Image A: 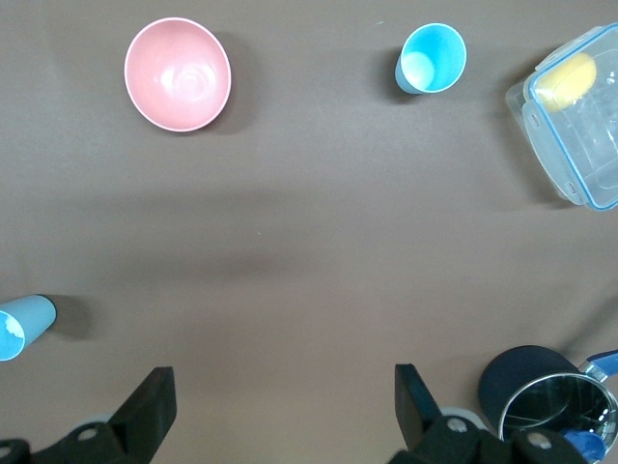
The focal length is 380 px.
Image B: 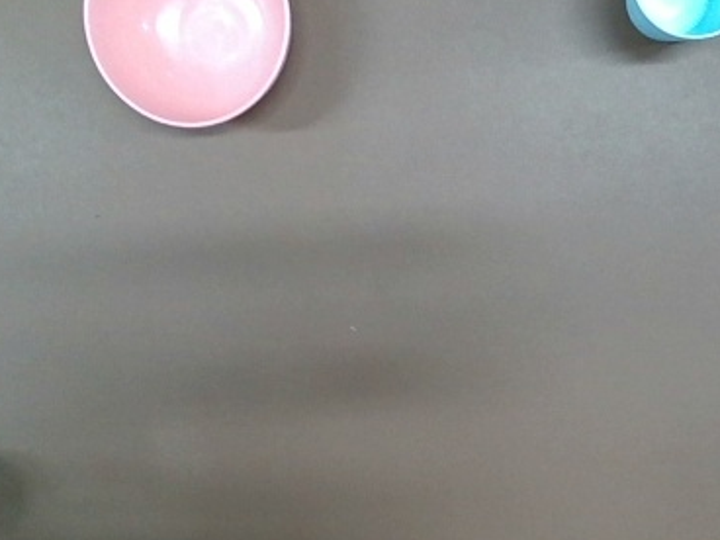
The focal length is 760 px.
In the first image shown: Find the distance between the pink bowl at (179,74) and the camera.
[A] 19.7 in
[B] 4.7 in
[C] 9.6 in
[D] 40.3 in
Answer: A
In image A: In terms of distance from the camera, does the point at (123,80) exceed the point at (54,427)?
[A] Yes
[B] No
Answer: B
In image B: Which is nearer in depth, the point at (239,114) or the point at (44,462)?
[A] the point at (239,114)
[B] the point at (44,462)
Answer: A
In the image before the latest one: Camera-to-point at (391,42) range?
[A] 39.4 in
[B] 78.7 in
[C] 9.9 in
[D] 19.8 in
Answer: D
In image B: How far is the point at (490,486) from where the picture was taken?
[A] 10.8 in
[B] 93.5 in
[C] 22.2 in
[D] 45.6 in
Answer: C
